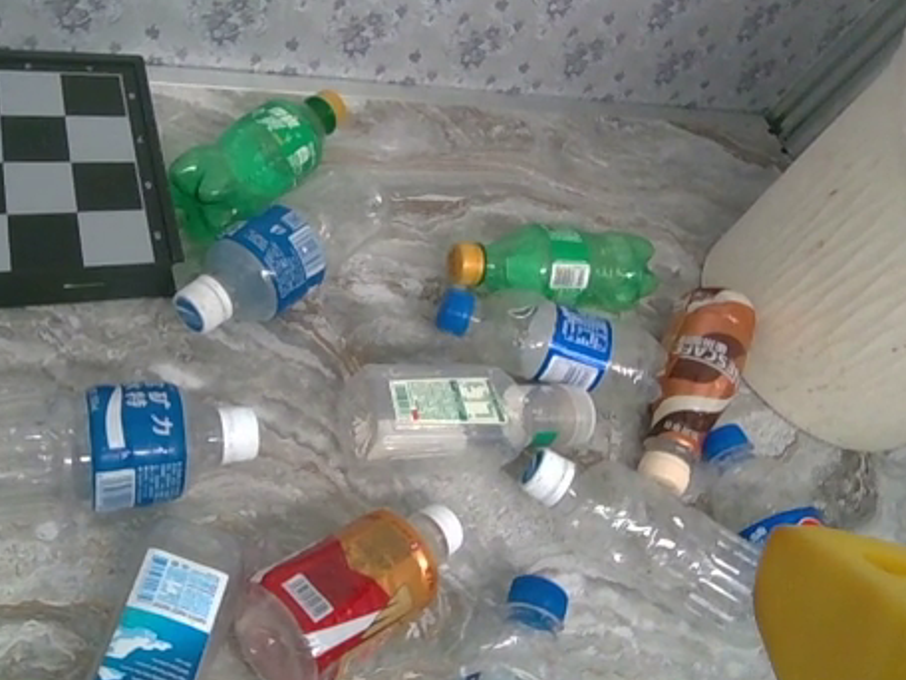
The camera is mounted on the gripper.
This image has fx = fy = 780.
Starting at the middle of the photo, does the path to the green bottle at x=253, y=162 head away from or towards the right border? away from
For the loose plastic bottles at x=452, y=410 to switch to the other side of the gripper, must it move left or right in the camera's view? left
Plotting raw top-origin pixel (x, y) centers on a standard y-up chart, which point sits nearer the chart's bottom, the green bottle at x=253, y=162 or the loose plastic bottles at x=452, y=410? the green bottle
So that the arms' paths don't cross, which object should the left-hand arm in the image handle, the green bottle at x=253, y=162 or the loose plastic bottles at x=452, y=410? the green bottle
